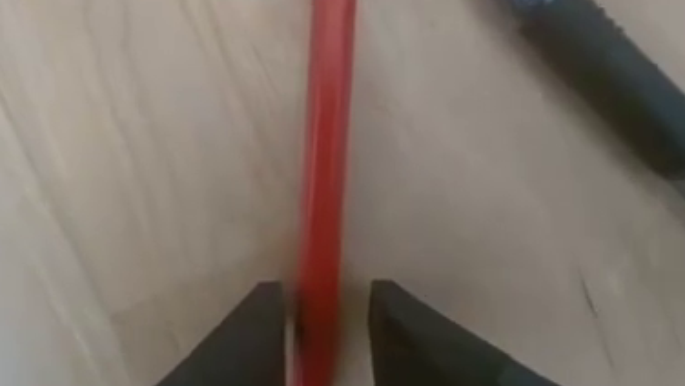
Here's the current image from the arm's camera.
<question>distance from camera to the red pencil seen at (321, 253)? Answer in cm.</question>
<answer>10.4 centimeters</answer>
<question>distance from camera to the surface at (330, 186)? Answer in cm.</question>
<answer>10.3 centimeters</answer>
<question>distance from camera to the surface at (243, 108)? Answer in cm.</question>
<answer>10.6 centimeters</answer>
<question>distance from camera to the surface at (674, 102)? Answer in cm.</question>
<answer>10.1 centimeters</answer>
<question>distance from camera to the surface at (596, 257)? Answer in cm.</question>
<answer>10.8 centimeters</answer>
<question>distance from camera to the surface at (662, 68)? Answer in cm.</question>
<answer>10.5 centimeters</answer>
